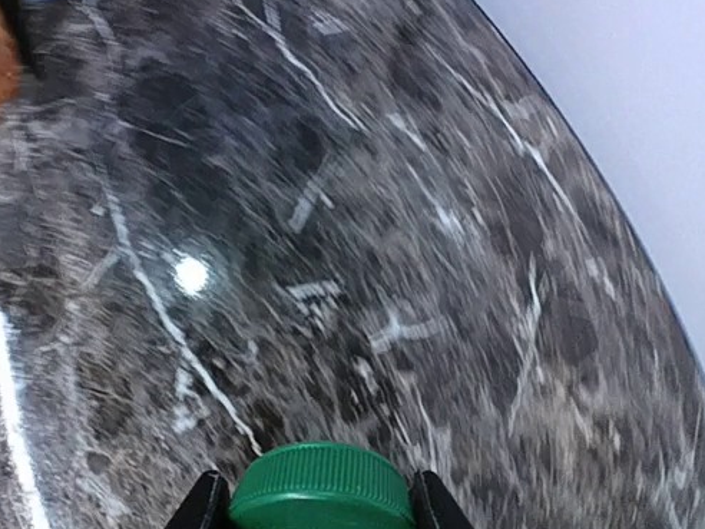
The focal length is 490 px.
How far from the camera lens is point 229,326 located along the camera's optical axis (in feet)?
1.13

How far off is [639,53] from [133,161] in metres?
0.54

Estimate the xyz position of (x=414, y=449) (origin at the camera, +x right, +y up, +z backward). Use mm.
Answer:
(47, -136, -343)

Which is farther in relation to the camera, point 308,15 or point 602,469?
point 308,15

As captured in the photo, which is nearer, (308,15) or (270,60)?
(270,60)

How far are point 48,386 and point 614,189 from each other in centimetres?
62.3

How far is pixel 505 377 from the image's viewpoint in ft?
1.27

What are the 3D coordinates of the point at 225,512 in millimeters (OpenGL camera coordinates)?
(-24, -49, -86)

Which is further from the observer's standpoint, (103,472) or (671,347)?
(671,347)

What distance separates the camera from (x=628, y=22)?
1.510ft

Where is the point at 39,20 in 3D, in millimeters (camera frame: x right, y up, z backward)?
(-337, 264, -410)

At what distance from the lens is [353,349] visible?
0.36 metres

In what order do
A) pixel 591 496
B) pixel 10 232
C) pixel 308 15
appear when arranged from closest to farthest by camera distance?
1. pixel 10 232
2. pixel 591 496
3. pixel 308 15

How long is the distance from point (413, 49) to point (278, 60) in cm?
16.6

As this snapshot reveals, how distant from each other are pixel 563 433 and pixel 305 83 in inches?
15.90

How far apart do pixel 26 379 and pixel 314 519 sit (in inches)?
11.82

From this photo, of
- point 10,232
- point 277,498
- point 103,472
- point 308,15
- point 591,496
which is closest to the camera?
point 277,498

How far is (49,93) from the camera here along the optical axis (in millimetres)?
378

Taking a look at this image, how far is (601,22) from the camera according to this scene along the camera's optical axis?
0.49 metres

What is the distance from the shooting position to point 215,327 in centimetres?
34.0

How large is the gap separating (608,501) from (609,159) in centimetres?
39.3

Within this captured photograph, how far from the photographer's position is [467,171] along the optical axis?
470mm

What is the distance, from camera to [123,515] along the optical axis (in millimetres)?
267
